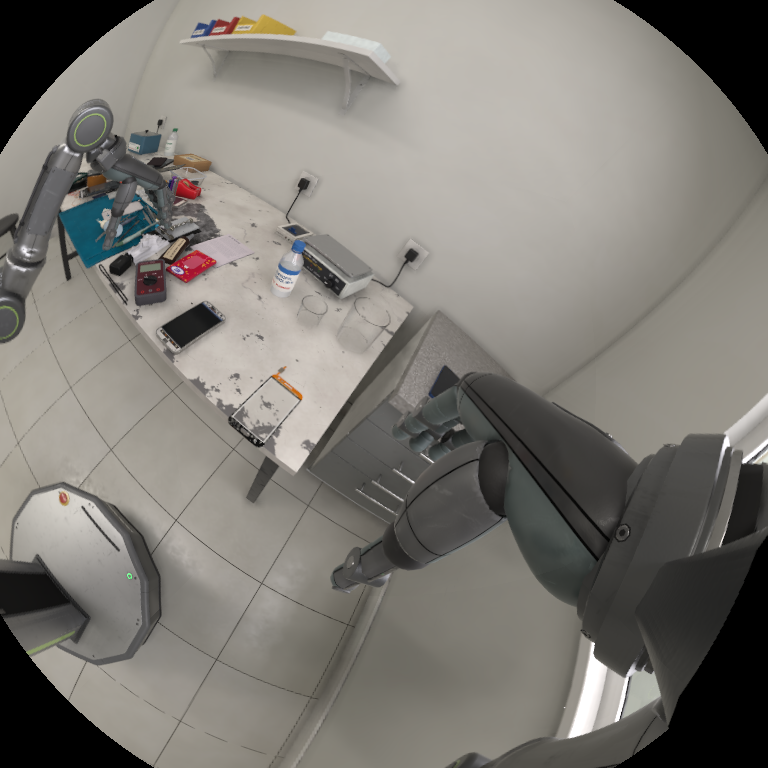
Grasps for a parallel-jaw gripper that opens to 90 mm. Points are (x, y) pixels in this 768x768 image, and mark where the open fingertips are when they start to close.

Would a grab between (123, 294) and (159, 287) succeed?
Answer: No

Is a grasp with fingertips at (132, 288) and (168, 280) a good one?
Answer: Yes

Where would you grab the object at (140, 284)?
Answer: [[132, 285], [168, 279]]

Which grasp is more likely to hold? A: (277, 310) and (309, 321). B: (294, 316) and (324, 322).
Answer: B

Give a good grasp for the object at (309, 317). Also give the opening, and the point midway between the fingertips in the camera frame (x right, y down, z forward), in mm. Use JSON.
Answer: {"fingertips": [[292, 310], [323, 327]], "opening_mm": 82, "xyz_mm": [-175, -149, 590]}

